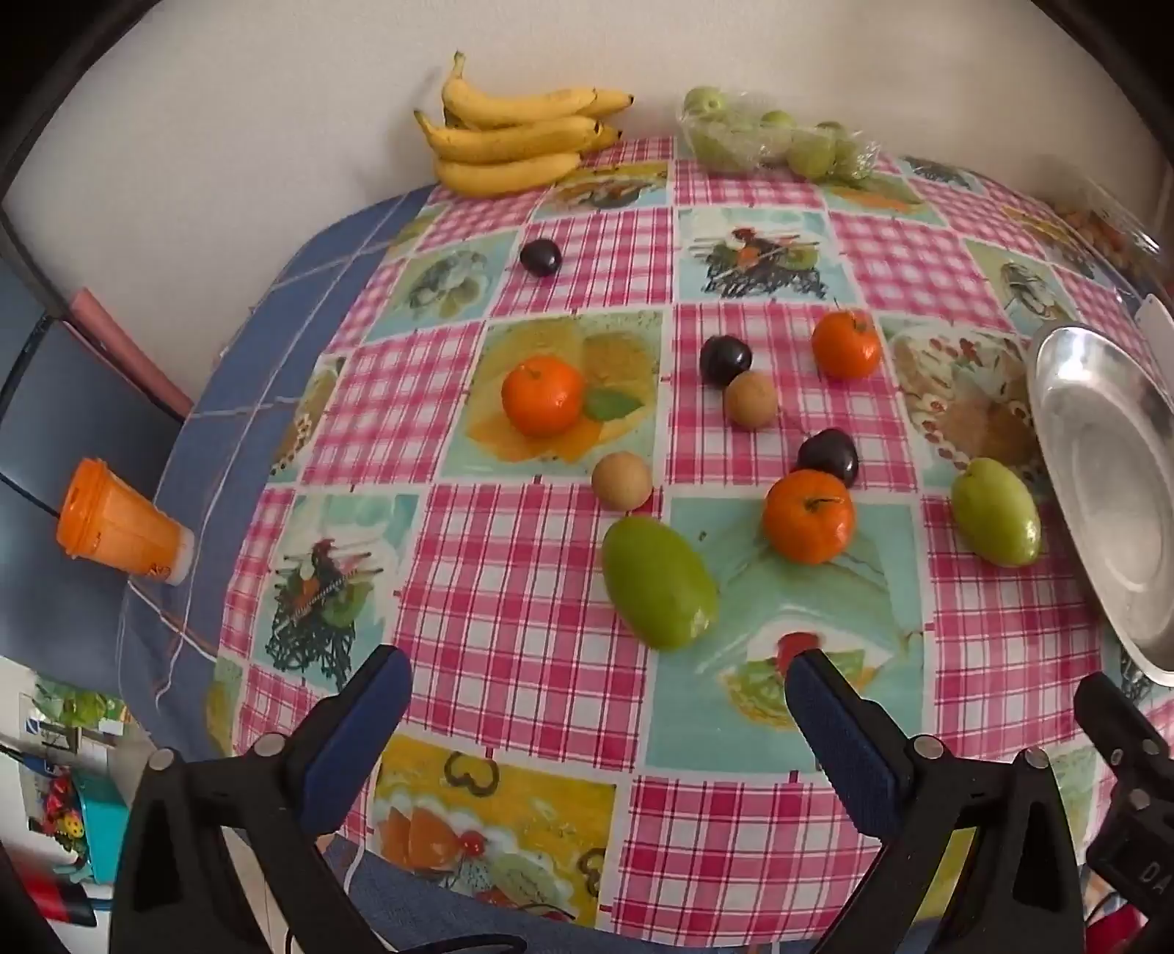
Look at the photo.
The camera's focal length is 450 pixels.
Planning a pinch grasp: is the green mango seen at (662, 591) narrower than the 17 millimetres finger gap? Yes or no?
No
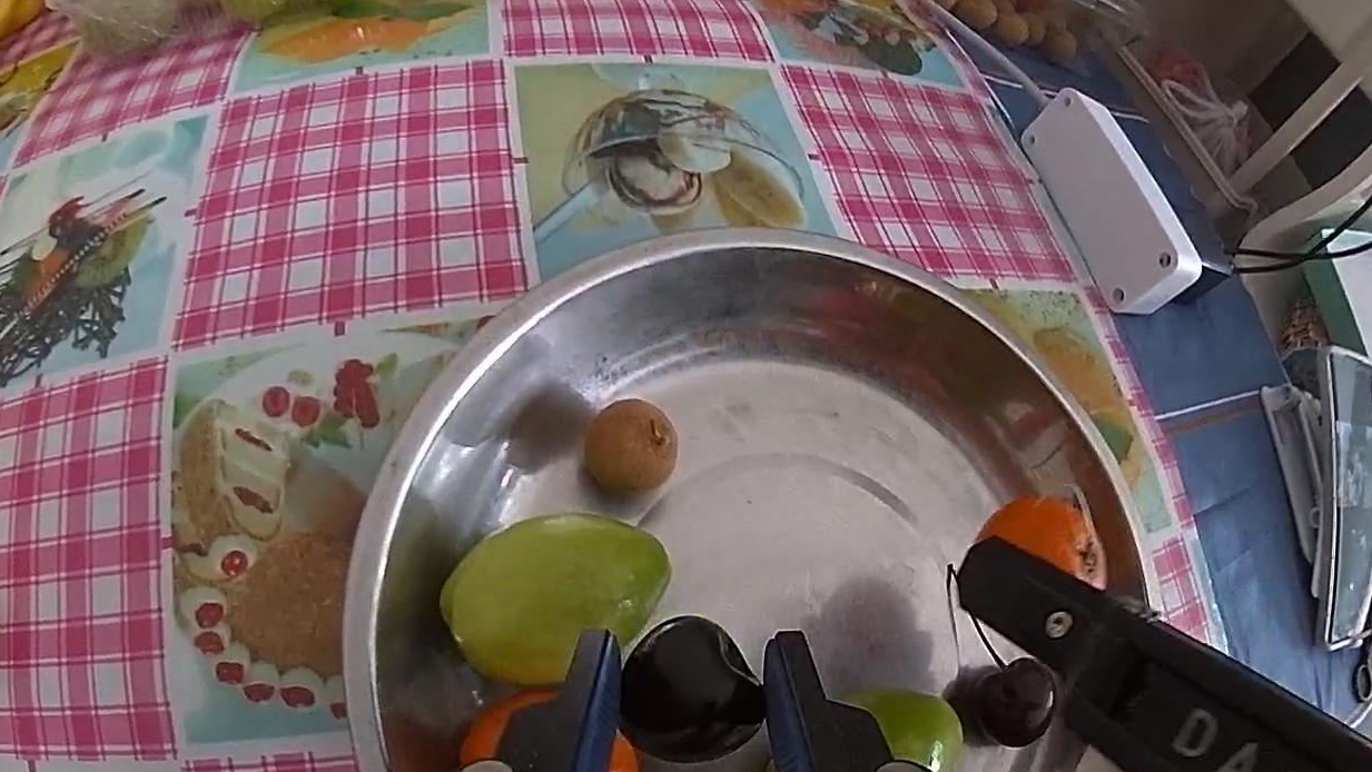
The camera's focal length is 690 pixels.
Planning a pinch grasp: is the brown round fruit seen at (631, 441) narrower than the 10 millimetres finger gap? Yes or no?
No
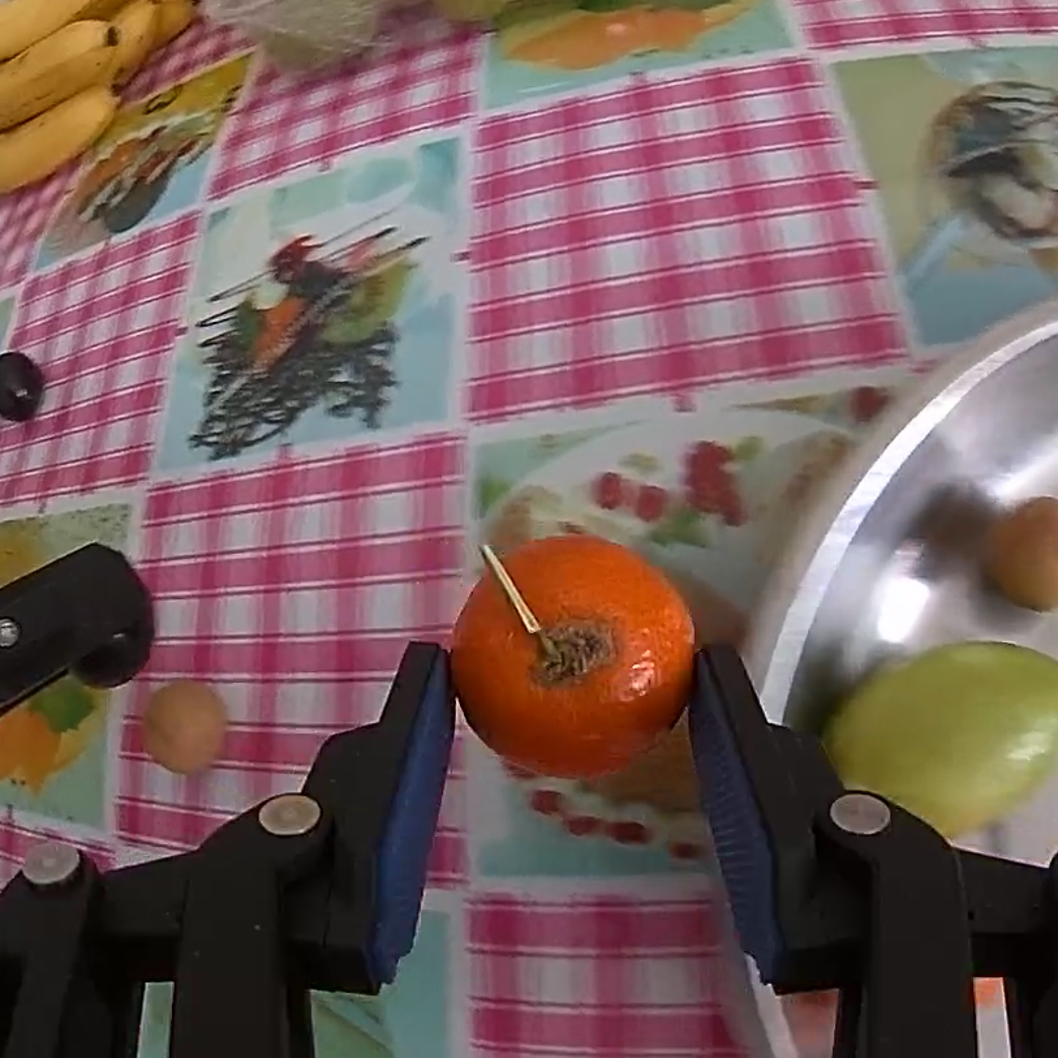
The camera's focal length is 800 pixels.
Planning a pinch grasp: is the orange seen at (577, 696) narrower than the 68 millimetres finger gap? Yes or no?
Yes
